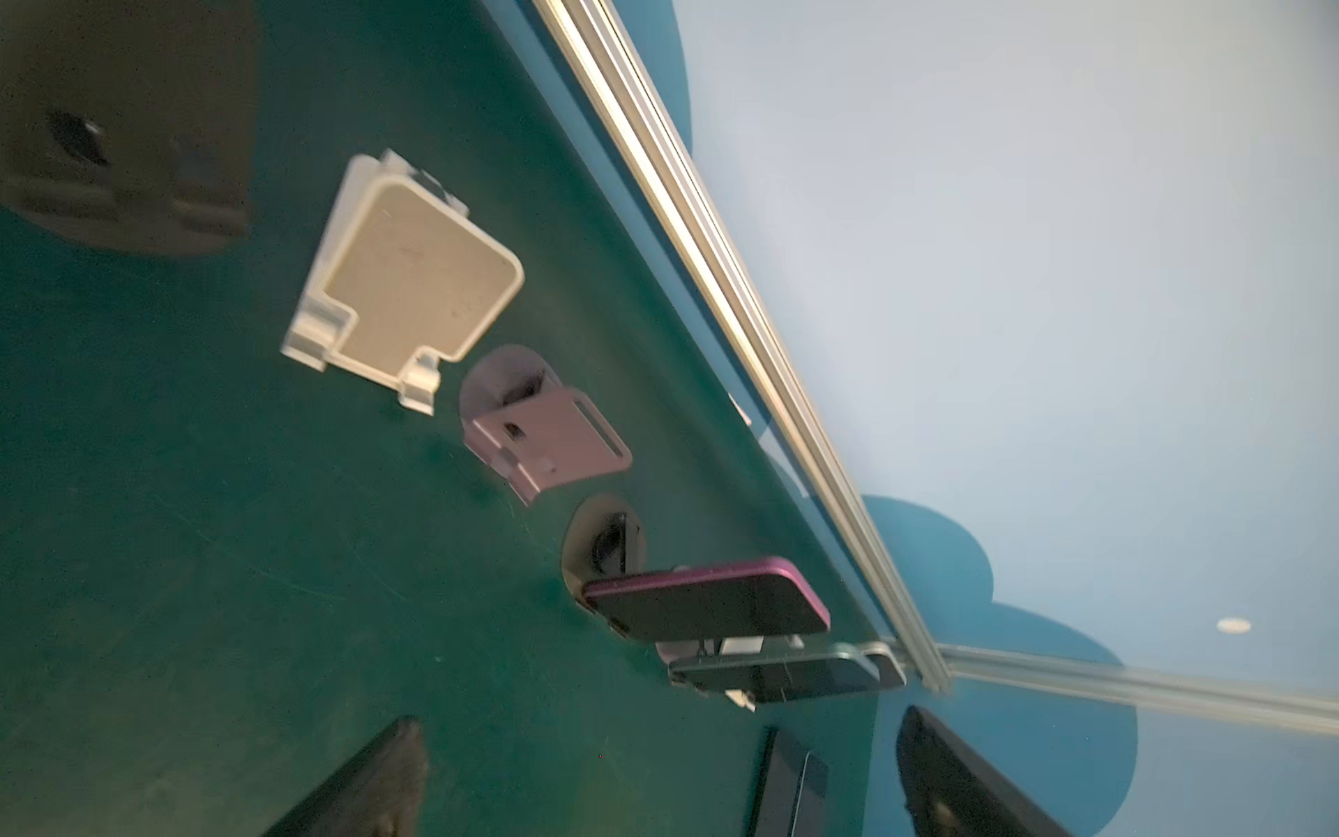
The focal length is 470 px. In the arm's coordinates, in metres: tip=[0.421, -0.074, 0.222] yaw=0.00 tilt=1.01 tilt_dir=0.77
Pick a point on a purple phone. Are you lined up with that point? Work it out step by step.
Purple phone: pixel (750, 597)
Spot straight below the gripper: (327, 630)
Offset right in the picture ≈ 0.157 m
Offset up in the picture ≈ 0.010 m
Picture right, in the arm's axes = (cos(yaw), sin(yaw)) = (cos(0.00), sin(0.00)) = (1.000, 0.000)
Picture up, in the arm's axes = (-sin(yaw), cos(yaw)) = (0.000, 1.000)
Move = offset right × picture right + offset up × picture up = 0.157 × (1.000, 0.000) + 0.010 × (0.000, 1.000) = (0.157, 0.010) m
Target = tip + move = (0.421, -0.074) + (0.157, 0.010) = (0.578, -0.064) m
Distance to move = √(0.157² + 0.010²) = 0.157 m
Lined up (within 0.02 m)? 0.157 ≥ 0.02, so no
